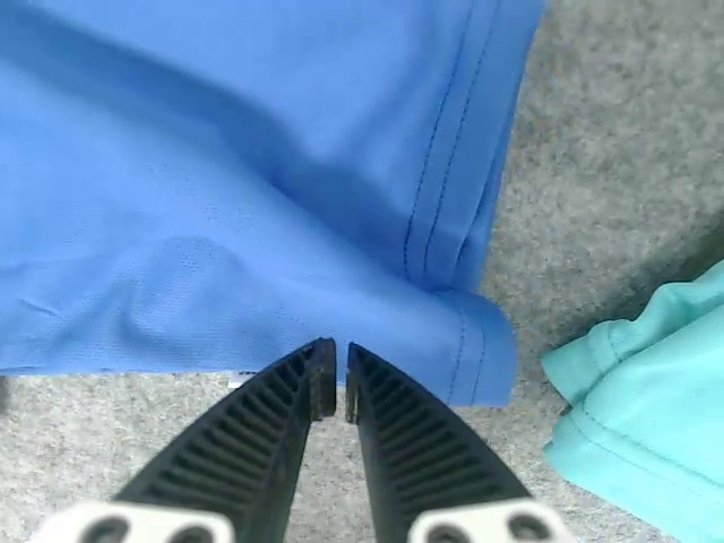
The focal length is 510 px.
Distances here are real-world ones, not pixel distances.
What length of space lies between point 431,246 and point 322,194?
38 mm

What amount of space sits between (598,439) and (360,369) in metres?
0.095

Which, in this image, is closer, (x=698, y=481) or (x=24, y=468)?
(x=698, y=481)

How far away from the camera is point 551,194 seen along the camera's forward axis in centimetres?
16.5

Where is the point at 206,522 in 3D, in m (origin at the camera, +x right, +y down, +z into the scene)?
(-0.024, 0.036, 0.073)

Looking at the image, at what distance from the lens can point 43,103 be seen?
0.501 feet

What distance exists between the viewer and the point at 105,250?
170 mm

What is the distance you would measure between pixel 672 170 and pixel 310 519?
8.09 inches

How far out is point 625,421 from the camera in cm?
16.3

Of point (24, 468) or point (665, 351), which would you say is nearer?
point (665, 351)

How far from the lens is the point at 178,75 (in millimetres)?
153

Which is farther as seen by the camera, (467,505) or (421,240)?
(421,240)

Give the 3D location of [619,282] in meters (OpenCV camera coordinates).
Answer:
(0.085, 0.004, 0.178)

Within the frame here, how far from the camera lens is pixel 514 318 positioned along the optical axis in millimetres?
185

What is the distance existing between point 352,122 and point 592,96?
0.072 metres

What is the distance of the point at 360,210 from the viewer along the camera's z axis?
0.530 ft

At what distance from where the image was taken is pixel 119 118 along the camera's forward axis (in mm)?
153

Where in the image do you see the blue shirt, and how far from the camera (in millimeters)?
(225, 191), 155 millimeters
